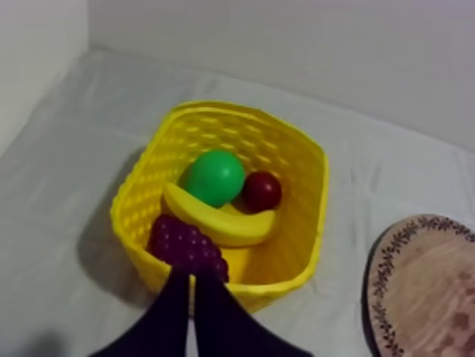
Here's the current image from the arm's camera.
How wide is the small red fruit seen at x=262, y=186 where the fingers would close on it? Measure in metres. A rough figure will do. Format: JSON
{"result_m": 0.05}
